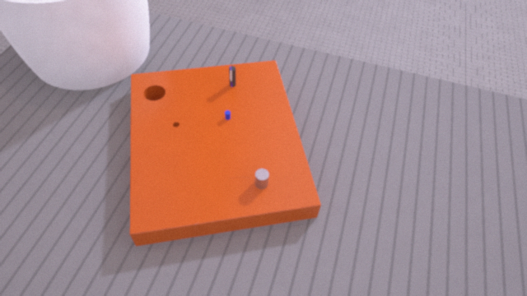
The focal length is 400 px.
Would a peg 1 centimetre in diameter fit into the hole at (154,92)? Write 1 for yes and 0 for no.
1
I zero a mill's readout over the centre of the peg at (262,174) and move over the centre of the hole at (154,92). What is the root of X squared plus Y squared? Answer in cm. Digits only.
13
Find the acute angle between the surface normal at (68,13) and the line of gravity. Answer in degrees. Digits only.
89
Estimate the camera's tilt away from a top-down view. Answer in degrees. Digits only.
37
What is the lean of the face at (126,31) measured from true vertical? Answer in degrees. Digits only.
5
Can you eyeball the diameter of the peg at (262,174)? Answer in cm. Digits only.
1
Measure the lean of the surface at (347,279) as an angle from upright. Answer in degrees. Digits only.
90
